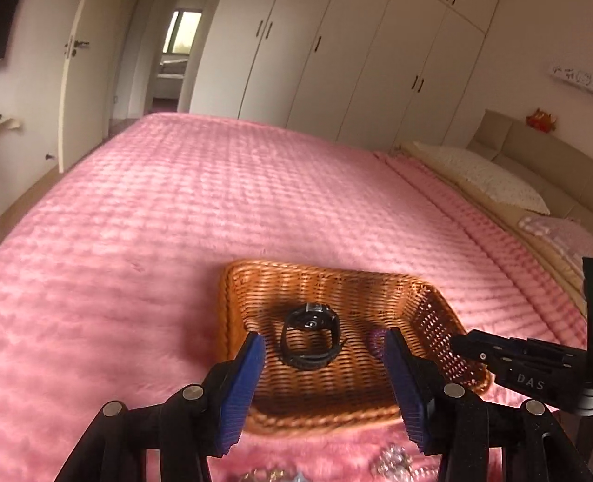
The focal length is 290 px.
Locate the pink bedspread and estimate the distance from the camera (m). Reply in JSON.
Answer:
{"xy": [187, 218], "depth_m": 0.454}

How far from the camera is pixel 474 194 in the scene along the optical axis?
104.6 cm

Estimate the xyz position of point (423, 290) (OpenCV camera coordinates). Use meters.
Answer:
(0.179, 0.069, 0.373)

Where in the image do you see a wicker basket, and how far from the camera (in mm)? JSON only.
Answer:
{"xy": [326, 404], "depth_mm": 236}

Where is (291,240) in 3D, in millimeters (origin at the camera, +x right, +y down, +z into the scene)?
(-9, -1, 482)

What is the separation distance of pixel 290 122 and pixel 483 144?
4.527ft

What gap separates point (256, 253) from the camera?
42.7 centimetres

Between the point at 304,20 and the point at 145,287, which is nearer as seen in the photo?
the point at 145,287

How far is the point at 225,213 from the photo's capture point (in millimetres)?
497

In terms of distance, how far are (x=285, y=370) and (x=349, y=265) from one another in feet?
0.803

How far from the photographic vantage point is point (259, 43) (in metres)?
1.588

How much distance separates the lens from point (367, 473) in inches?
7.42

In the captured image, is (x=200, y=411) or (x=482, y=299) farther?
(x=482, y=299)

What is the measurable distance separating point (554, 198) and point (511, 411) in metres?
1.641

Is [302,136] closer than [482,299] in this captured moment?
No

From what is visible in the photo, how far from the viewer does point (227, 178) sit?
24.67 inches

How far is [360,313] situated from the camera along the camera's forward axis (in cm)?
36.0

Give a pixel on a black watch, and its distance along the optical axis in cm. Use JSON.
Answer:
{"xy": [310, 337], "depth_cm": 29.4}

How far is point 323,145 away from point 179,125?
0.619 meters

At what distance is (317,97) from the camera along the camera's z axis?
1.905 metres
